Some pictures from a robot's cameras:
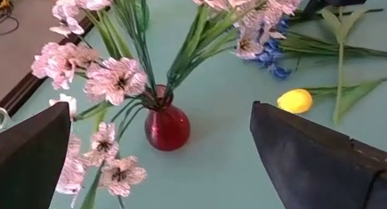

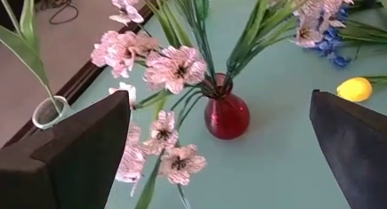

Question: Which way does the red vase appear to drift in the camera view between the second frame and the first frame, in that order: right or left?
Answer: Left

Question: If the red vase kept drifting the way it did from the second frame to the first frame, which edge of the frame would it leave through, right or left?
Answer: Left

